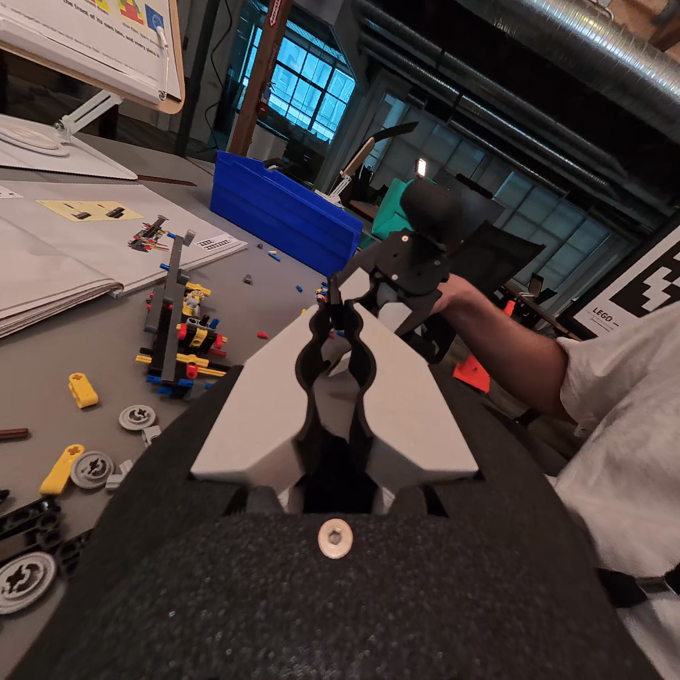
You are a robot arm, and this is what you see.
- camera-nearest of the blue bin at pixel (279, 217) and the open instruction booklet at pixel (73, 250): The open instruction booklet.
- the surface at (433, 409) camera depth: 3.1 inches.
- the surface at (322, 499) camera depth: 7.5 inches.
- the surface at (386, 408) observed depth: 3.2 inches.
- viewer distance to the surface at (189, 115): 28.5 inches.
- camera depth of the surface at (412, 208): 8.3 inches.
- the surface at (407, 2) depth value: 160.4 inches.
